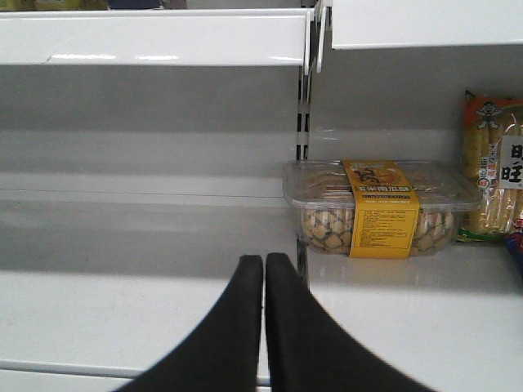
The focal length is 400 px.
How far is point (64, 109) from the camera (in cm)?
63.8
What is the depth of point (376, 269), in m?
0.492
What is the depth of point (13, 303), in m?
0.459
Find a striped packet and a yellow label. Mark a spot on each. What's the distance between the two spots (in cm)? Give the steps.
Striped packet: pixel (494, 167), depth ≈ 52.4 cm
Yellow label: pixel (379, 208), depth ≈ 46.8 cm
Gap across the image ≈ 17.4 cm
Depth gap = 52.4 - 46.8 = 5.6 cm
Distance = sqrt(gap across the image^2 + depth gap^2) = sqrt(17.4^2 + 5.6^2) = 18.3 cm
